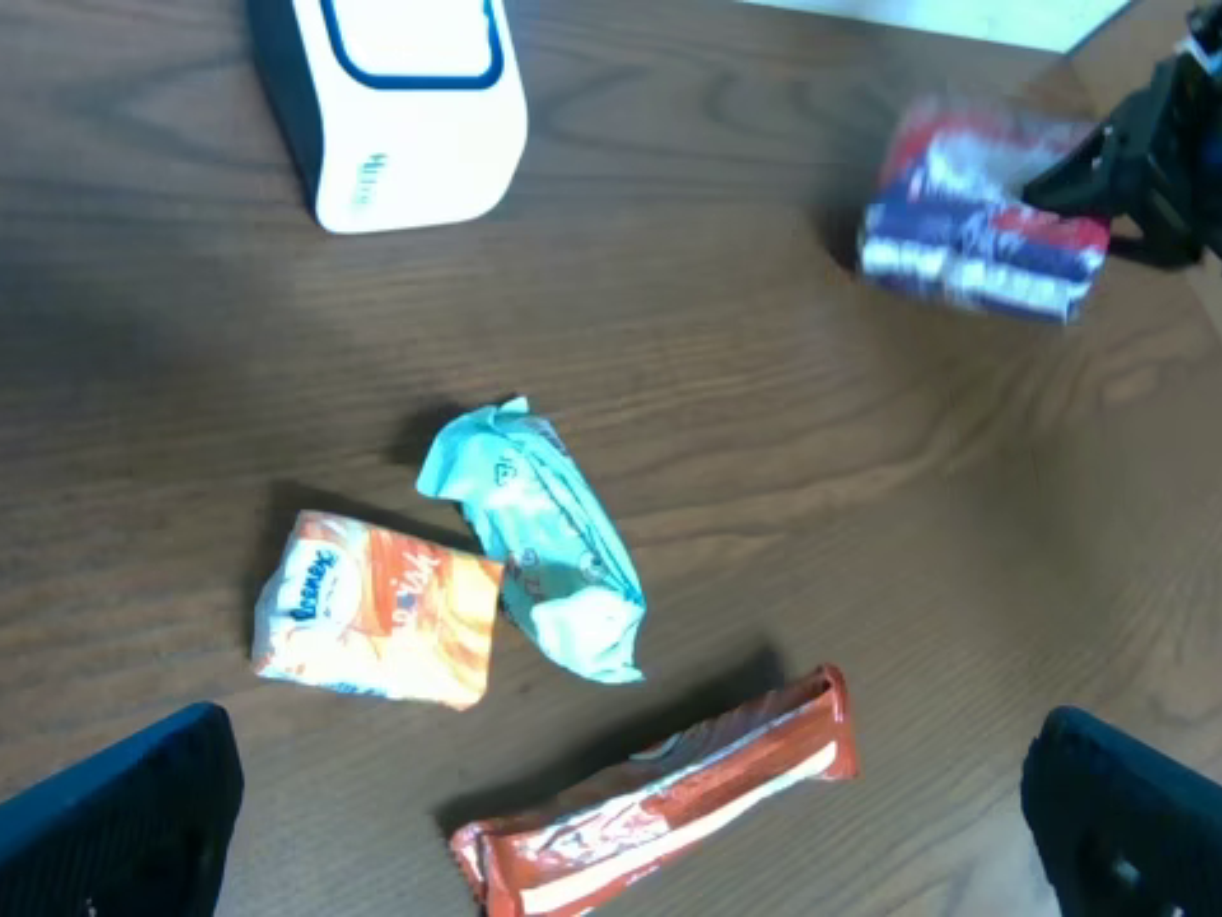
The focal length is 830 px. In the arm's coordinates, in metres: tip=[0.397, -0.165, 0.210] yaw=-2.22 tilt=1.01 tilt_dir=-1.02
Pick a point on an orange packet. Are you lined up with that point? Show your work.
Orange packet: pixel (375, 615)
Spot straight below the gripper: (280, 819)
Offset right in the image ≈ 0.013 m
Offset up in the image ≈ 0.062 m
Image right, in the arm's axes = (cos(yaw), sin(yaw)) = (cos(-2.22), sin(-2.22)) = (-0.605, -0.797)
Image up, in the arm's axes = (-sin(yaw), cos(yaw)) = (0.797, -0.605)
Move = offset right × image right + offset up × image up = 0.013 × (-0.605, -0.797) + 0.062 × (0.797, -0.605) = (0.042, -0.048) m
Target = tip + move = (0.397, -0.165) + (0.042, -0.048) = (0.439, -0.213) m
Length of the move = √(0.042² + (-0.048)²) = 0.064 m
Lined up (within 0.02 m)? 0.064 ≥ 0.02, so no
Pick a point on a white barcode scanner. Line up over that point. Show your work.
White barcode scanner: pixel (385, 72)
Spot straight below the gripper: (280, 819)
Offset right in the image ≈ -0.021 m (as if seen from straight overhead; perspective puts the point's pixel right of the landing spot)
Offset up in the image ≈ 0.254 m
Image right, in the arm's axes = (cos(yaw), sin(yaw)) = (cos(-2.22), sin(-2.22)) = (-0.605, -0.797)
Image up, in the arm's axes = (-sin(yaw), cos(yaw)) = (0.797, -0.605)
Move = offset right × image right + offset up × image up = -0.021 × (-0.605, -0.797) + 0.254 × (0.797, -0.605) = (0.215, -0.137) m
Target = tip + move = (0.397, -0.165) + (0.215, -0.137) = (0.612, -0.302) m
Length of the move = √(0.215² + (-0.137)²) = 0.255 m
Already lined up (within 0.02 m)? 0.255 ≥ 0.02, so no
